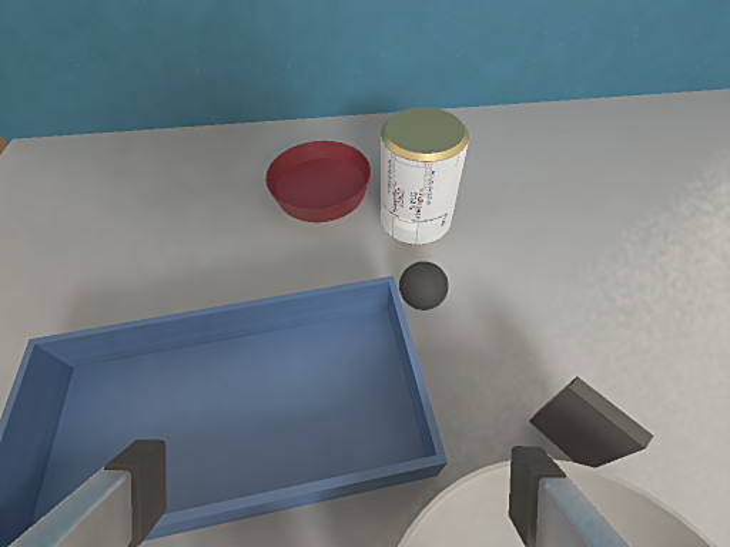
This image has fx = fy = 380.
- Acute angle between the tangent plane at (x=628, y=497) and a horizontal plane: 87°
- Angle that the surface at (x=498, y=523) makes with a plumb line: 44°
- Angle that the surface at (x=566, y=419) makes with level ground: 90°
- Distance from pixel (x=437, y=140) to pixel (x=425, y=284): 11.7 centimeters
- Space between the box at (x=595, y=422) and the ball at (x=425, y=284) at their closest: 10.7 centimeters
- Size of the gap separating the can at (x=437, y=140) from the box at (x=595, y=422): 17.8 centimeters
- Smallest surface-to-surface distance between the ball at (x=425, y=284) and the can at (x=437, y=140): 4.0 centimeters
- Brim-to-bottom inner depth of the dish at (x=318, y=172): 2.0 centimeters
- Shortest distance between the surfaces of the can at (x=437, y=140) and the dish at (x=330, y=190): 2.1 centimeters
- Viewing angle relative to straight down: 36°
